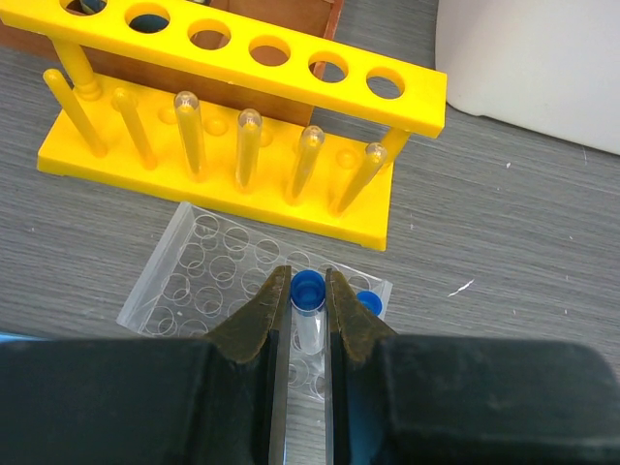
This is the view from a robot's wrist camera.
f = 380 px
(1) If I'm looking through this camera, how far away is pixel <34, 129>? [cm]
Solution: Roughly 25.4 centimetres
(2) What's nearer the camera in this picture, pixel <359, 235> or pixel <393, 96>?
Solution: Pixel <359, 235>
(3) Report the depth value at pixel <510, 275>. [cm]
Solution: Roughly 27.9 centimetres
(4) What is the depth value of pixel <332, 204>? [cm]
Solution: Roughly 24.7 centimetres
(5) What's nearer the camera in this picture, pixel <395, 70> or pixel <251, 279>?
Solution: Pixel <395, 70>
